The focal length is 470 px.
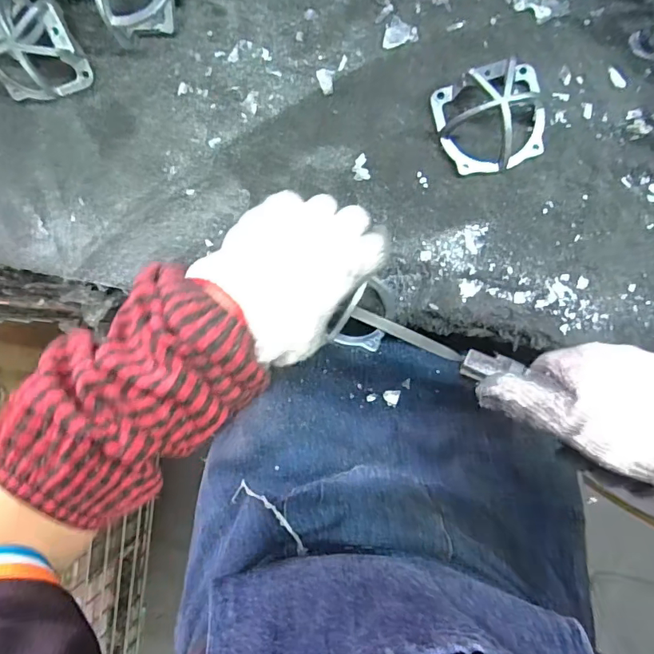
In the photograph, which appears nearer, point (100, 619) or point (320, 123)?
point (320, 123)

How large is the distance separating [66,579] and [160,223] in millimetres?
705

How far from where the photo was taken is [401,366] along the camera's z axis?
469mm

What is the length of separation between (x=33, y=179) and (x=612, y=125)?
49.4cm

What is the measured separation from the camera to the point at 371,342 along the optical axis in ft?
1.196

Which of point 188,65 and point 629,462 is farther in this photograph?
point 188,65

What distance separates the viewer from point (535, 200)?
387mm

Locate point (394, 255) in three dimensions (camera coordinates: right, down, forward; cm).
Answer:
(5.8, -6.0, 40.1)

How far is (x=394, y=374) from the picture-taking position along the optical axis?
469 mm

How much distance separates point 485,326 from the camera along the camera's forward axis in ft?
1.287

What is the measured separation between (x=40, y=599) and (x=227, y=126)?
358 millimetres

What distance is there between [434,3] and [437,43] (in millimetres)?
36

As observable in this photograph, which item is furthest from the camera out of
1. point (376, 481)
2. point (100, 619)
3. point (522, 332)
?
point (100, 619)

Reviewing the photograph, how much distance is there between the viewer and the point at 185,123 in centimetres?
40.5

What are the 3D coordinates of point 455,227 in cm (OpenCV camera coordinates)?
(10.7, -8.3, 39.6)

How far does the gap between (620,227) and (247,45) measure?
34.2 centimetres

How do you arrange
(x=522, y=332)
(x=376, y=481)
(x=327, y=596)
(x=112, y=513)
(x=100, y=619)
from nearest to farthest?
(x=327, y=596)
(x=112, y=513)
(x=522, y=332)
(x=376, y=481)
(x=100, y=619)

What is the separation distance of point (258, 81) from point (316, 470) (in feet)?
1.148

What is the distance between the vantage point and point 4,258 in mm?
425

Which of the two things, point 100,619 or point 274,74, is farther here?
point 100,619

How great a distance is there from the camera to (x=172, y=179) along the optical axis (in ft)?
1.336

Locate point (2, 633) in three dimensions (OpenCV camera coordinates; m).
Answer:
(-0.144, 0.137, 0.205)

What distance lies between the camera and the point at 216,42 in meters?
0.402
